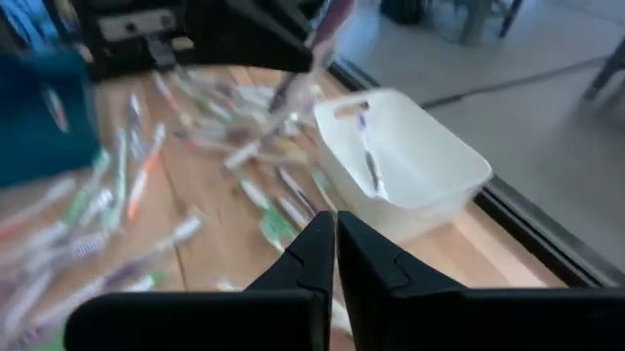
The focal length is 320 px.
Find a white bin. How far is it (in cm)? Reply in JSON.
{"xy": [435, 171], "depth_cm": 40.8}
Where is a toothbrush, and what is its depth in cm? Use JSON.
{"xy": [60, 190], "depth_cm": 38.7}
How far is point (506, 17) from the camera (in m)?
3.032
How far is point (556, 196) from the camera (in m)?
1.584
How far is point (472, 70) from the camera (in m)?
2.545
